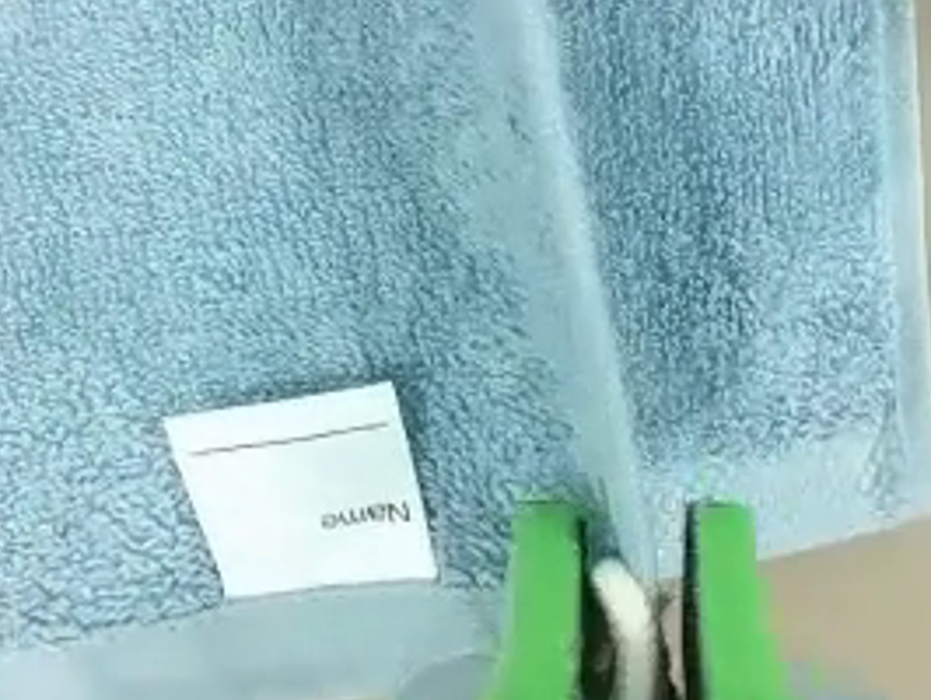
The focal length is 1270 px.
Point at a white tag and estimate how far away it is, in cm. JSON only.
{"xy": [302, 484], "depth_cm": 18.4}
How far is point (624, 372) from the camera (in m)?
0.188
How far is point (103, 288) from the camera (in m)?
0.172
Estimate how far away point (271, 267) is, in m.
0.175
